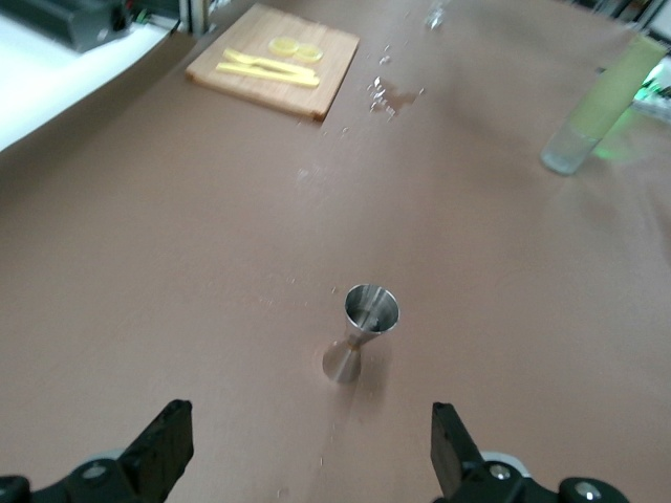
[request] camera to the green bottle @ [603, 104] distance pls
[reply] ~64.6 cm
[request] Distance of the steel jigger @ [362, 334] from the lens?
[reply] ~33.4 cm
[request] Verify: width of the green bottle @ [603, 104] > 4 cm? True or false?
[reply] true
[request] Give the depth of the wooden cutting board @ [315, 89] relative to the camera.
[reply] ~70.7 cm
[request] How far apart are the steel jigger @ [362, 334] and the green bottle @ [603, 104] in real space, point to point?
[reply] ~59.7 cm
